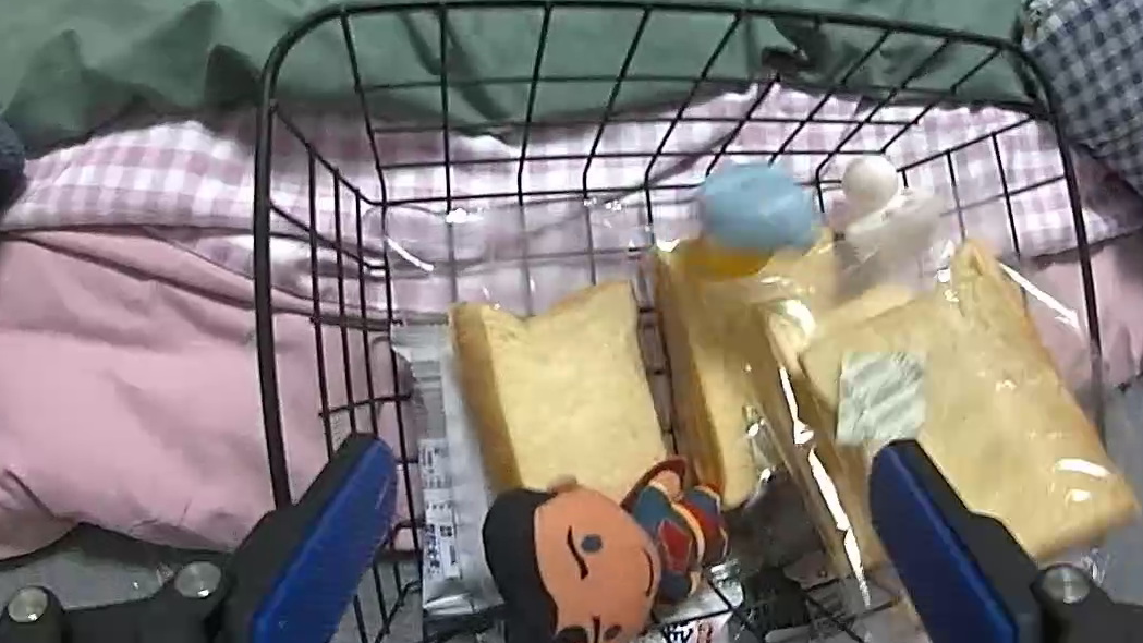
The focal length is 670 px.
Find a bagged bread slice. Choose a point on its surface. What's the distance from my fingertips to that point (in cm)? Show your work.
Where the fingertips would meet: pixel (630, 426), depth ≈ 13.1 cm
Bagged bread slice: pixel (555, 388), depth ≈ 23.9 cm
Ahead = object depth − fingertip depth = 23.9 − 13.1 = 10.8 cm
Right of the fingertips ≈ -2.7 cm
Down from the fingertips ≈ 1.5 cm
Distance = √(ahead² + right² + down²) = √(10.8² + (-2.7)² + 1.5²) = 11.2 cm
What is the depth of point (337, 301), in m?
0.253
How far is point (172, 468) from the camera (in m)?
0.211
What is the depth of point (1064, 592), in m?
0.064
